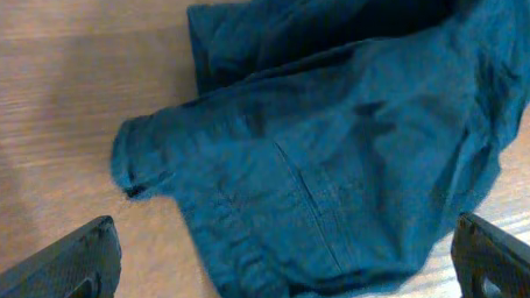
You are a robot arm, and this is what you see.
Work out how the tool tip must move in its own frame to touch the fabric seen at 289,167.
right 0.1 cm, then down 9.7 cm, then forward 16.4 cm
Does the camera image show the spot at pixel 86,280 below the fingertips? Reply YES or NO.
YES
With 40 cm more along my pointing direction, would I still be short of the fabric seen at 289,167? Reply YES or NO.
NO
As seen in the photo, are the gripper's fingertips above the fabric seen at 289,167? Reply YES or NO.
NO
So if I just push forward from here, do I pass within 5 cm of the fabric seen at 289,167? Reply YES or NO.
NO
